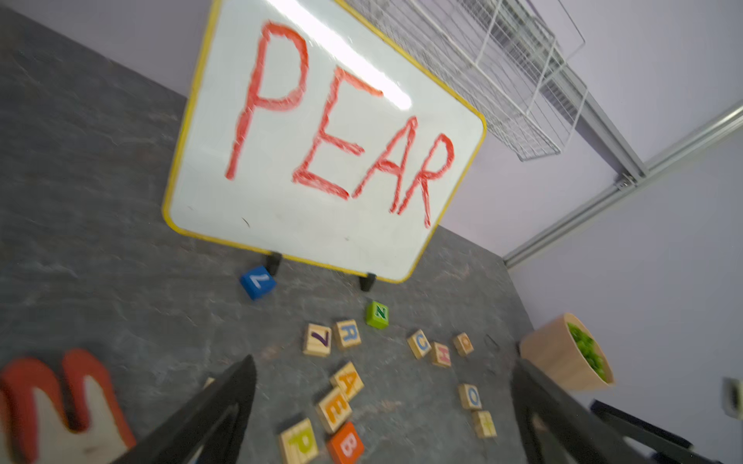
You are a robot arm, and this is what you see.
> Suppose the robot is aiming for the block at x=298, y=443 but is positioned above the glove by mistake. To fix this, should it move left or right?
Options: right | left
right
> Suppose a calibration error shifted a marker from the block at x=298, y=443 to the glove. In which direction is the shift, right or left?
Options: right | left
left
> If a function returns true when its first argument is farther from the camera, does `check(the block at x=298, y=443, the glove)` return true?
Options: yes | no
yes
